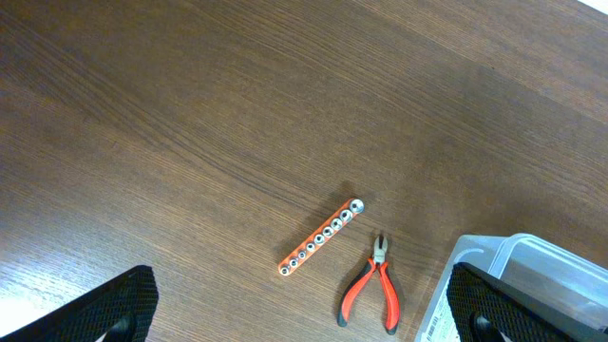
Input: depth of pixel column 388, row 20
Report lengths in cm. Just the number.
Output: 39.7
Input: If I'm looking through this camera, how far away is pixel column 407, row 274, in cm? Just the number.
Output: 36.5
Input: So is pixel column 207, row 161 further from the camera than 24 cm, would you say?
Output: yes
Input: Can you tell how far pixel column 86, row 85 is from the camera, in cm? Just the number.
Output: 35.9
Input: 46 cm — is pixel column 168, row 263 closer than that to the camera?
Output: yes
